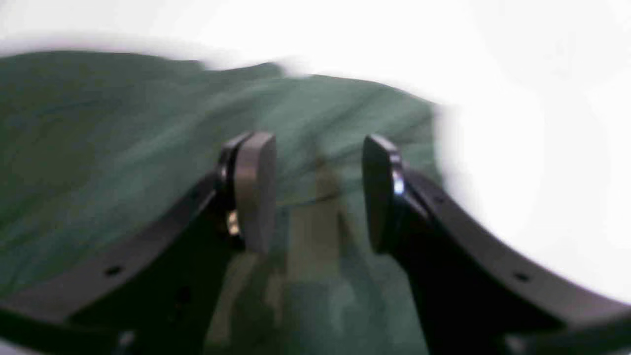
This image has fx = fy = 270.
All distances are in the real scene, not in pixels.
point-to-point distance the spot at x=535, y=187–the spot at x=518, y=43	13.3 cm
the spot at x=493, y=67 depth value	24.0 cm
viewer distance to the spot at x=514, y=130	22.7 cm
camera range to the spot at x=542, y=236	21.0 cm
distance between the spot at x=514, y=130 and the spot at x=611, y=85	10.3 cm
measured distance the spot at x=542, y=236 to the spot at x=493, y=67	14.9 cm
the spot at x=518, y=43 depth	24.4 cm
